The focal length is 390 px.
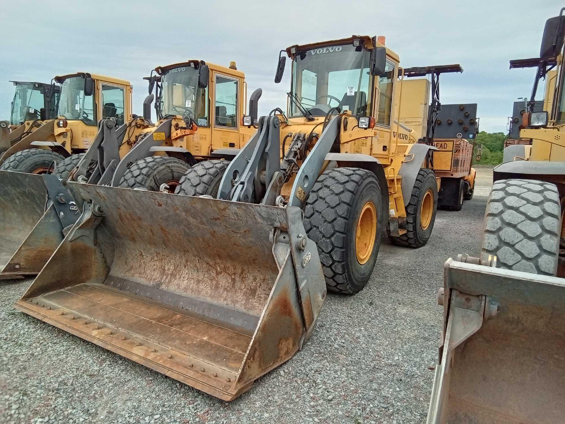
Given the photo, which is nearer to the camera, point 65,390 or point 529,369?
point 529,369

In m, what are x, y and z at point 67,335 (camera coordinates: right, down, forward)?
(-1.70, 0.98, 3.08)

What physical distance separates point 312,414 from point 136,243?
7.92 feet

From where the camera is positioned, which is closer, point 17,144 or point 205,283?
point 205,283

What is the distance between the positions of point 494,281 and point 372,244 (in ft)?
8.82

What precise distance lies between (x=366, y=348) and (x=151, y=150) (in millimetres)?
4979

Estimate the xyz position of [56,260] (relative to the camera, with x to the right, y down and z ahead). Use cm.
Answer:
(-203, 44, 350)

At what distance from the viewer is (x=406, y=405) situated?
233 centimetres

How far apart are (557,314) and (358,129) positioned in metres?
3.26

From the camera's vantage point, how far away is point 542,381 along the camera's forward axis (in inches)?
69.7

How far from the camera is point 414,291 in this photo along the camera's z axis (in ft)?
13.7

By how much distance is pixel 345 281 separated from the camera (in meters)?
3.72

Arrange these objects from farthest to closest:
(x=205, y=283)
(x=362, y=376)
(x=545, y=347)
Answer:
1. (x=205, y=283)
2. (x=362, y=376)
3. (x=545, y=347)

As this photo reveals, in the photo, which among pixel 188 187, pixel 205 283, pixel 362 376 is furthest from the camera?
pixel 188 187

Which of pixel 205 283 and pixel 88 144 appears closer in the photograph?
pixel 205 283

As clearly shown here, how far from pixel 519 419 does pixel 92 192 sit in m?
3.69

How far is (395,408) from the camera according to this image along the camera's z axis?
7.57 ft

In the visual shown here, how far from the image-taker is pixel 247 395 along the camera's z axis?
7.91 feet

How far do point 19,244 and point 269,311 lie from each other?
449cm

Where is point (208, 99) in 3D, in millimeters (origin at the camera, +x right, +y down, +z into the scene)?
(-1453, -2206, 7629)

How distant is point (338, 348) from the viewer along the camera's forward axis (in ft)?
9.69

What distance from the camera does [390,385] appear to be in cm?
252

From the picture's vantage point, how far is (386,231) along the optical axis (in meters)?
6.09
